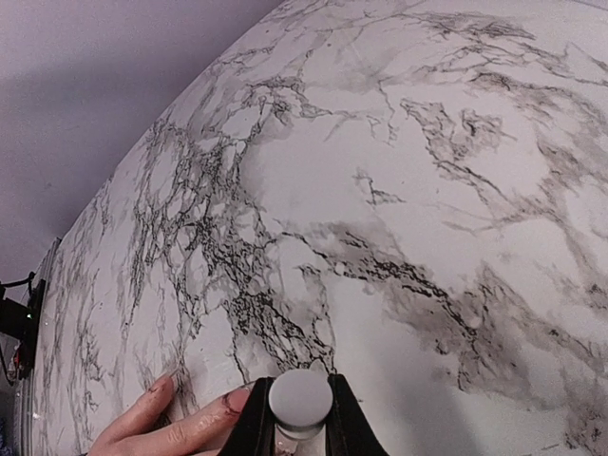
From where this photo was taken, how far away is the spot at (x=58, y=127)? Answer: 46.9 centimeters.
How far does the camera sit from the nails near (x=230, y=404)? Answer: 12.4 centimeters.
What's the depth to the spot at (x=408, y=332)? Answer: 11.7 centimeters.
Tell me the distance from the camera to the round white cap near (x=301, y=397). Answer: 7.3 centimeters.
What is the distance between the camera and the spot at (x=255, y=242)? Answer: 19.3 centimeters.
